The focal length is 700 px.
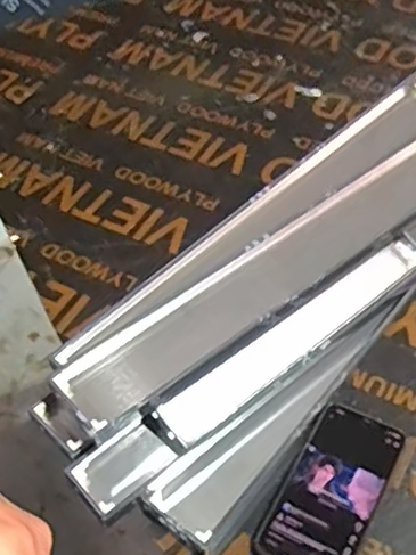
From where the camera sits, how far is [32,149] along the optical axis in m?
0.904

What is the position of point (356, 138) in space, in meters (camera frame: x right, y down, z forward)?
(0.172, -0.161, 0.831)

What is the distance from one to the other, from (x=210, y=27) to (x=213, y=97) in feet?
0.562

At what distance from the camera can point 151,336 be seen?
646mm

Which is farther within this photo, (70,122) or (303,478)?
(70,122)

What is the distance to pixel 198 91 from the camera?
3.219ft

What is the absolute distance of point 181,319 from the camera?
653 mm

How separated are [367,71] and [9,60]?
51.3 cm

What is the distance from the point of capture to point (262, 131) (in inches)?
36.12

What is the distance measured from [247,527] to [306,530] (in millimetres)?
48

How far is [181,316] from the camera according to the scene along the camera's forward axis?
653 mm

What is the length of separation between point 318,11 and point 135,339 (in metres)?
0.691

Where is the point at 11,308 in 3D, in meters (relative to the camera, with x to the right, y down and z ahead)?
(-0.474, 0.075, 1.667)

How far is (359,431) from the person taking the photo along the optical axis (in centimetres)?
61.2

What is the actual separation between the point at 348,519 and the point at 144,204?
1.435 feet

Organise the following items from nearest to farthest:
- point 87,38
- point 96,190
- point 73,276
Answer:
point 73,276
point 96,190
point 87,38

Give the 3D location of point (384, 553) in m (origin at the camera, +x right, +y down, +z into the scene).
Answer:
(0.140, 0.219, 0.543)

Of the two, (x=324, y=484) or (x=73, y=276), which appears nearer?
(x=324, y=484)

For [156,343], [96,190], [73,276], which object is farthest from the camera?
[96,190]

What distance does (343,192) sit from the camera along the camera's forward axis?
74.2 cm

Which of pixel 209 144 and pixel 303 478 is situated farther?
pixel 209 144

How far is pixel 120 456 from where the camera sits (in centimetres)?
61.4

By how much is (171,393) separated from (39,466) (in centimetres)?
87.4
